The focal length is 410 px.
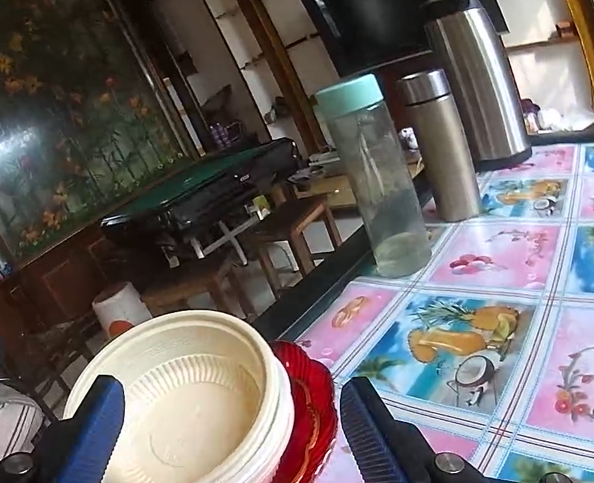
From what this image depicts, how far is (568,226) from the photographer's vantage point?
0.38m

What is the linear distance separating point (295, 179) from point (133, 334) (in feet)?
6.21

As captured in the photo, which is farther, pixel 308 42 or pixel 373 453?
pixel 308 42

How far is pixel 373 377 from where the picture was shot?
1.003ft

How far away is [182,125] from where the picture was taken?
343.2 centimetres

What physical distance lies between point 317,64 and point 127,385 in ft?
9.75

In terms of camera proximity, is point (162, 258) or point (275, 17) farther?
point (275, 17)

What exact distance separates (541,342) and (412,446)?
24.0cm

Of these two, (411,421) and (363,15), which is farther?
(363,15)

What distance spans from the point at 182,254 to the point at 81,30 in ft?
7.29

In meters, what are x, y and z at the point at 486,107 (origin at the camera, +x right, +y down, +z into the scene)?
(0.308, -0.213, 0.579)

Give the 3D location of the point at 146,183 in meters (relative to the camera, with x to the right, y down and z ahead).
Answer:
(-1.229, -0.499, 3.200)

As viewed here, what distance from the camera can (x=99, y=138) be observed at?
2.89 meters

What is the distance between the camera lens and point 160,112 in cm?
329.8

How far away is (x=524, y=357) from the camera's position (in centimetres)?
25.8

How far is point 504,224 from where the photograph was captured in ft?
1.45

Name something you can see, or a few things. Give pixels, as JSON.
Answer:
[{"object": "clear bottle", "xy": [377, 191]}]

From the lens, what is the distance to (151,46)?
3.23 m
